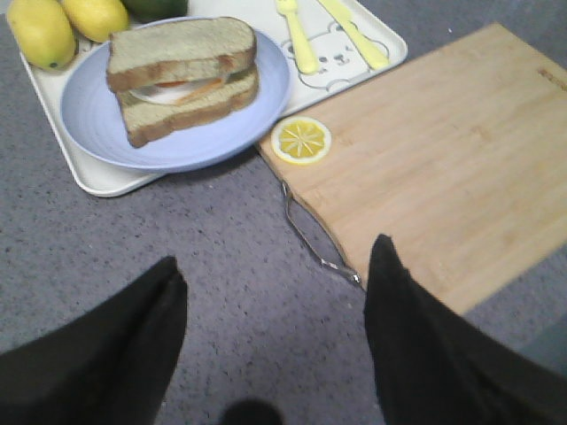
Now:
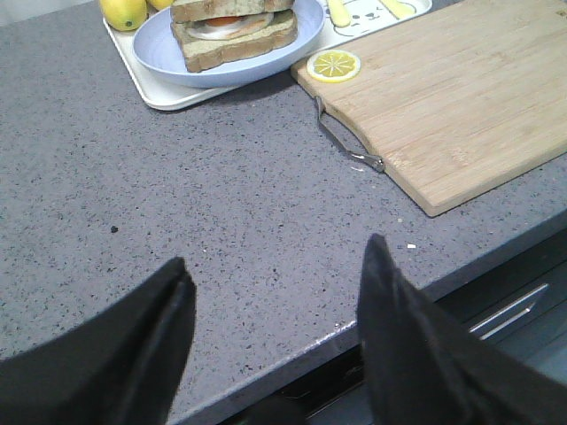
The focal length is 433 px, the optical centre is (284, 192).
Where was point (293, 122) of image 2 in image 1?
[257, 212]
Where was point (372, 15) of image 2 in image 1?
[341, 58]
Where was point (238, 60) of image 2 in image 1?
[191, 128]
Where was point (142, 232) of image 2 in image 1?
hidden
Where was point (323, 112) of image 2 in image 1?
[291, 200]
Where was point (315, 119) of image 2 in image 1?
[282, 208]
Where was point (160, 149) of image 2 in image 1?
[102, 253]
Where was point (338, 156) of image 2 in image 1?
[309, 261]
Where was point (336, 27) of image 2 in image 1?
[301, 74]
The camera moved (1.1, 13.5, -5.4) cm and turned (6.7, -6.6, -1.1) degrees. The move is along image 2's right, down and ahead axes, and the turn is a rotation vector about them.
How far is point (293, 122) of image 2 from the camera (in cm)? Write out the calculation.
Match in image 1: (257, 212)
Lens distortion: small
With the camera's turn undone = (257, 212) rotated by (-6.7, 6.6, 1.1) degrees = (306, 263)
Shift in y = 263 - 122 = 141 px
Pixels from centre = 263 - 192 = 71 px
Depth = (focal length * move down - pixels from centre * move ahead) / shift = (433 * 13.5 - 71 * (-5.4)) / 141 = (5845.5 - (-383.4)) / 141 = 6228.9 / 141 = 44.2 cm
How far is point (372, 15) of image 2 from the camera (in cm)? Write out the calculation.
Match in image 1: (341, 58)
Lens distortion: small
With the camera's turn undone = (341, 58) rotated by (-6.7, 6.6, 1.1) degrees = (392, 111)
Shift in y = 111 - 15 = 96 px
Pixels from centre = 111 - 192 = -81 px
Depth = (focal length * move down - pixels from centre * move ahead) / shift = (433 * 13.5 - (-81) * (-5.4)) / 96 = (5845.5 - 437.4) / 96 = 5408.1 / 96 = 56.3 cm
